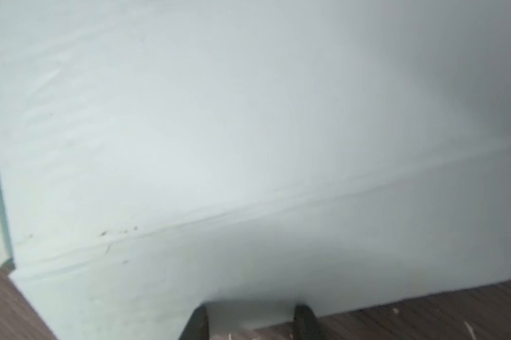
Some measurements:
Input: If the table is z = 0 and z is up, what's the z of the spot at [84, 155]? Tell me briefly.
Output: Measured up from the table, the spot at [84, 155] is at 43 mm.
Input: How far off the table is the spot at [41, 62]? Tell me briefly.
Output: Measured up from the table, the spot at [41, 62] is at 43 mm.
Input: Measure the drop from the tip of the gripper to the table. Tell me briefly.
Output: The fingertips are 28 mm off the table.
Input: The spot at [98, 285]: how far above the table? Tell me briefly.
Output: The spot at [98, 285] is 41 mm above the table.
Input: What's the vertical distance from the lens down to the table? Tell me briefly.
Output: The lens's height over the table is 122 mm.
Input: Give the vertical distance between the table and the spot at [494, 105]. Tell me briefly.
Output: The spot at [494, 105] is 41 mm above the table.
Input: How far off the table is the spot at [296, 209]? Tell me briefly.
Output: Measured up from the table, the spot at [296, 209] is at 41 mm.
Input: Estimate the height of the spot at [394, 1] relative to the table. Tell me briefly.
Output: Measured up from the table, the spot at [394, 1] is at 41 mm.
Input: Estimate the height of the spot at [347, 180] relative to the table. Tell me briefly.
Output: Measured up from the table, the spot at [347, 180] is at 41 mm.
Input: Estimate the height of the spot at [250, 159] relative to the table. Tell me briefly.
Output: The spot at [250, 159] is 42 mm above the table.
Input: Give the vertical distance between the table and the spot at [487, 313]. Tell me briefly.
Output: Measured up from the table, the spot at [487, 313] is at 0 mm.
